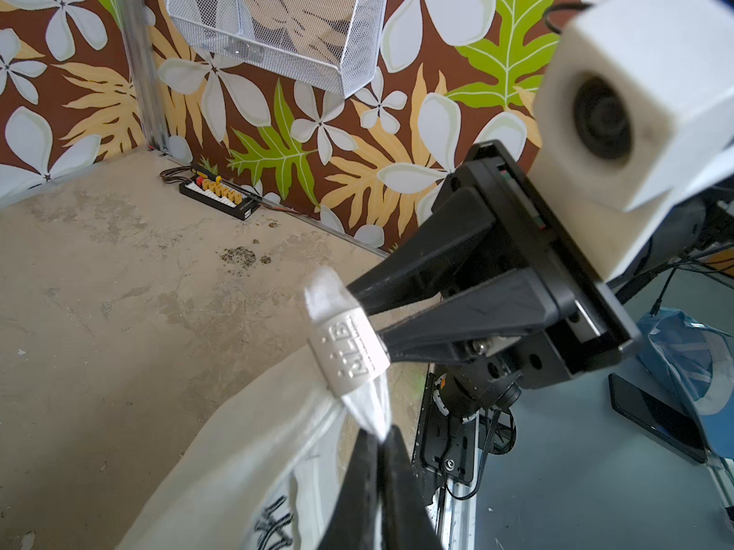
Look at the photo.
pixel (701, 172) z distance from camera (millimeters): 64
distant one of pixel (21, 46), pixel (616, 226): pixel (21, 46)
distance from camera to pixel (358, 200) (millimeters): 679
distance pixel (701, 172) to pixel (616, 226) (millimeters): 30
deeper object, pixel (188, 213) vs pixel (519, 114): pixel (188, 213)
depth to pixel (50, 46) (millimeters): 515
